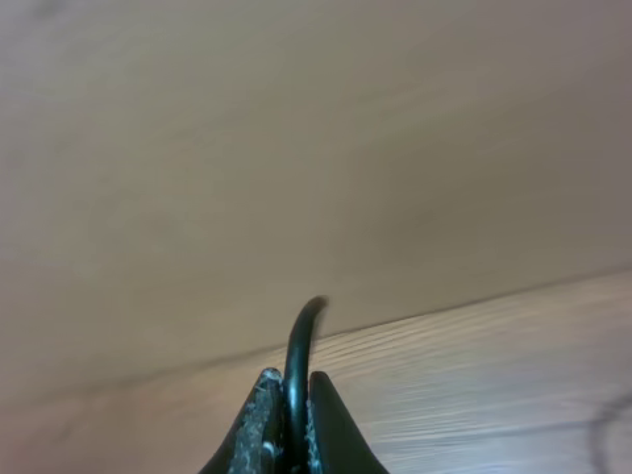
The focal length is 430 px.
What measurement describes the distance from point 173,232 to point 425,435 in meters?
0.38

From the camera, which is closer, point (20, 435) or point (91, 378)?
point (91, 378)

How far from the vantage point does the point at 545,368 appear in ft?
1.70

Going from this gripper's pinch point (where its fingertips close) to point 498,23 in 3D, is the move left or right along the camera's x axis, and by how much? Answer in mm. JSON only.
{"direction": "right", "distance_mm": 143}

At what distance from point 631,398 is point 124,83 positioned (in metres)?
0.60

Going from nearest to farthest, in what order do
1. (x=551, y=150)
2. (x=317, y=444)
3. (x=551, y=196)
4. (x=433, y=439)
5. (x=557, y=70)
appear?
(x=317, y=444) < (x=557, y=70) < (x=551, y=150) < (x=551, y=196) < (x=433, y=439)

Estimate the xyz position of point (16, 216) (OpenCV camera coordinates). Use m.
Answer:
(-0.317, -0.022, 0.440)

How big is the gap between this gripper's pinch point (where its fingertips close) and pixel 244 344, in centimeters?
57.5

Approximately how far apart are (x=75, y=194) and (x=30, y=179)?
1.62 inches

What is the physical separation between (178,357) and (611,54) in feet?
2.13

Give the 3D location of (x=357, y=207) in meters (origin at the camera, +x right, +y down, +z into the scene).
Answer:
(0.044, -0.032, 0.463)

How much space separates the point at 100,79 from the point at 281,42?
0.15 m

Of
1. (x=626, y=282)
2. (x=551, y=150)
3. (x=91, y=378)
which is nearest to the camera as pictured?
(x=551, y=150)

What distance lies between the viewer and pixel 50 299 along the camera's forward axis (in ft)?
1.78

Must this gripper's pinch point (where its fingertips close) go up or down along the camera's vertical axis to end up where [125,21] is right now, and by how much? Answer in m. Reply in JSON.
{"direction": "up", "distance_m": 0.194}

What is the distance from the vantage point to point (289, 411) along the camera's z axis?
77 mm

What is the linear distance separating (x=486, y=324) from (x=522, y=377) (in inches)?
3.13

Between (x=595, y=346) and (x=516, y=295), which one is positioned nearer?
(x=595, y=346)

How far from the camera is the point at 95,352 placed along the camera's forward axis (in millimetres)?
640

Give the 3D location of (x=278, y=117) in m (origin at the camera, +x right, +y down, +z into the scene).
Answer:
(-0.033, -0.106, 0.378)

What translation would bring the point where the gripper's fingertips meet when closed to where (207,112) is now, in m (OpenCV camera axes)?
(-0.092, -0.143, 0.274)

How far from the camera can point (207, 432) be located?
62.0cm

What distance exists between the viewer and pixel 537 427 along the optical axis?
0.48m

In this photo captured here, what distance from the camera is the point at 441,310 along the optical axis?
24.08 inches

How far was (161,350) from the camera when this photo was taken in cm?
64.8

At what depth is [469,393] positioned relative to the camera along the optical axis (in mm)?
530
